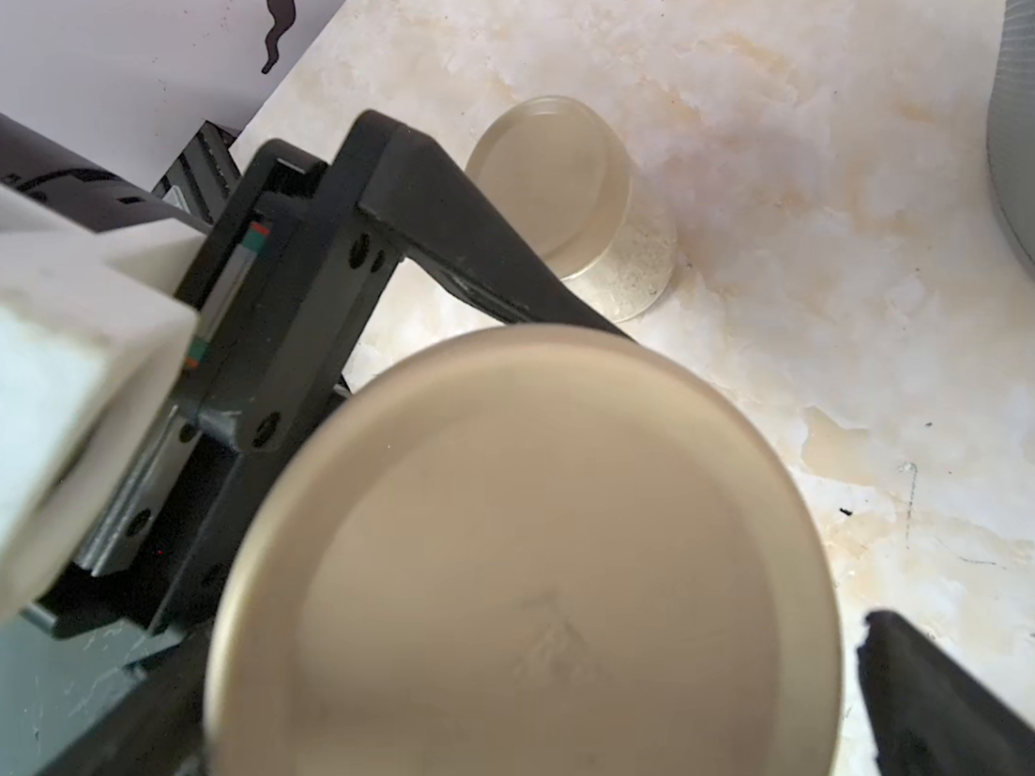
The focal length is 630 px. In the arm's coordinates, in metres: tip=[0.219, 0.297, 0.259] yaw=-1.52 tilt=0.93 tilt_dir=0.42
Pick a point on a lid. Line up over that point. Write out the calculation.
Lid: pixel (523, 613)
Going straight down, the gripper lands at: (557, 657)
Offset right in the image ~ -0.001 m
Offset up in the image ~ 0.006 m
Image right, in the arm's axes = (cos(yaw), sin(yaw)) = (cos(-1.52), sin(-1.52)) = (0.051, -0.999)
Image up, in the arm's axes = (-sin(yaw), cos(yaw)) = (0.999, 0.051)
Move = offset right * image right + offset up * image up = -0.001 * (0.051, -0.999) + 0.006 * (0.999, 0.051) = (0.006, 0.001) m
Target = tip + move = (0.219, 0.297) + (0.006, 0.001) = (0.225, 0.298) m
Length of the move = sqrt(0.006**2 + 0.001**2) = 0.006 m
Lined up to begin with (within 0.02 m)? 0.006 < 0.02, so yes
